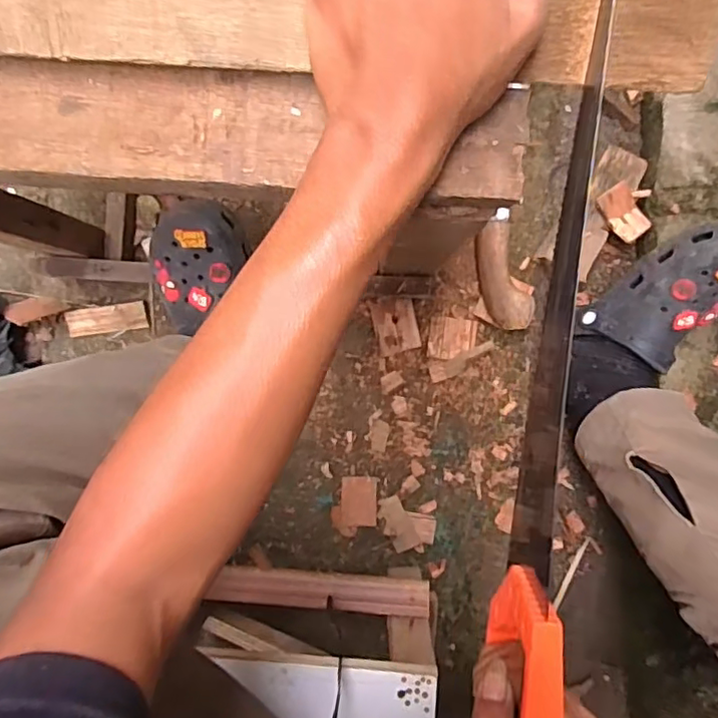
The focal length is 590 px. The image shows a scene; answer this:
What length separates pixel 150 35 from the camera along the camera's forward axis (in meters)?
0.283

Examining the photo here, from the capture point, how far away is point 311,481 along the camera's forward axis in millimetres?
739

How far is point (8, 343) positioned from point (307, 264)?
597 millimetres

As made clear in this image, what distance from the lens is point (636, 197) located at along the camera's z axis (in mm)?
702

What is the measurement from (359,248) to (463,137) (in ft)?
0.311

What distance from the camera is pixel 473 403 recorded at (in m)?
0.737

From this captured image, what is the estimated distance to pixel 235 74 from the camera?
0.302 m

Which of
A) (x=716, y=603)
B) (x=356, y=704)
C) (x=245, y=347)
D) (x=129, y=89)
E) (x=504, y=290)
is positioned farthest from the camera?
(x=504, y=290)

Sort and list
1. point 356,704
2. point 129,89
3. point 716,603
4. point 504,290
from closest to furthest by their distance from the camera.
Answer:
point 129,89, point 716,603, point 356,704, point 504,290

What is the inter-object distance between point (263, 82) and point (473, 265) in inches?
18.63

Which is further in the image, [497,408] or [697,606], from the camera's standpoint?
[497,408]

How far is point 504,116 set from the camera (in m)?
0.304

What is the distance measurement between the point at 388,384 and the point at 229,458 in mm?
493

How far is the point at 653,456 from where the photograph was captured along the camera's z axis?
54.4 cm

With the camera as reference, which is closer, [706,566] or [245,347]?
[245,347]

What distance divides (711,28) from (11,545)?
1.347 ft

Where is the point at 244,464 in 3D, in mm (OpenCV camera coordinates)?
(-51, 47, 262)

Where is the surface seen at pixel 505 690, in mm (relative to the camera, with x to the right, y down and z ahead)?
(83, 187, 333)

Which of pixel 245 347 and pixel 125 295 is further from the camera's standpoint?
pixel 125 295

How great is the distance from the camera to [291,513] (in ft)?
2.428

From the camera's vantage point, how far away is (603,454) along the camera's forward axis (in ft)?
1.981

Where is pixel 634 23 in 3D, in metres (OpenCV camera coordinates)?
(0.128, -0.156, 0.274)

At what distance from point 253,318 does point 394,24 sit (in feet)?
0.456
